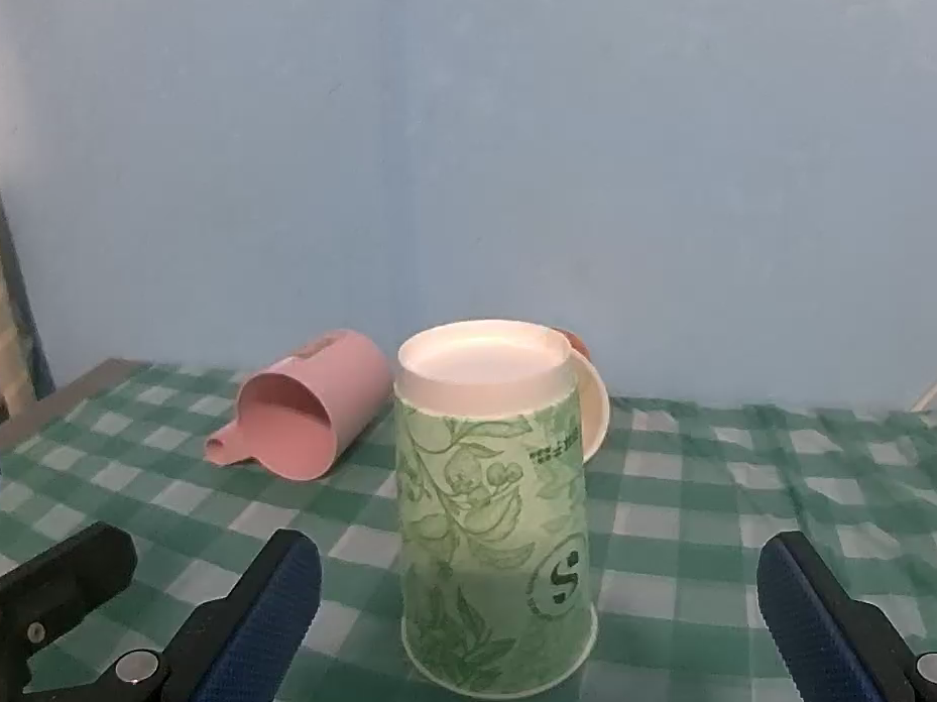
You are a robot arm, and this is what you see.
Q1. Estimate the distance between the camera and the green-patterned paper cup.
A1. ~20.6 centimetres

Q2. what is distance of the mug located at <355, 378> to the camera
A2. ~37.7 centimetres

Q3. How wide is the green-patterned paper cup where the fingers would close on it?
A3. ~6.3 centimetres

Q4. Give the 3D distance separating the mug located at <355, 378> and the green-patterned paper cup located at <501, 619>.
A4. ~21.7 centimetres

